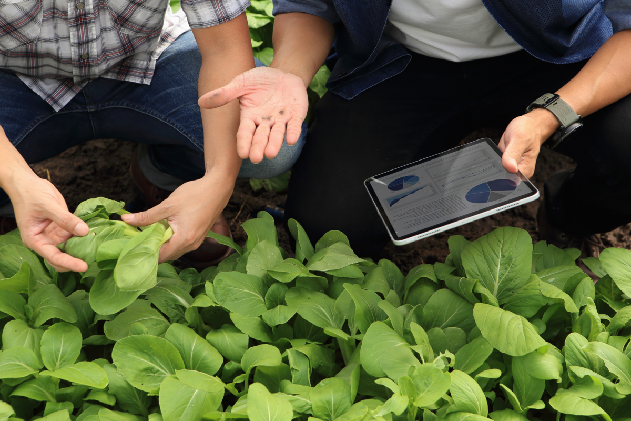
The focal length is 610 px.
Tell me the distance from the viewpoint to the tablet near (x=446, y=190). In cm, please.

86.7 cm

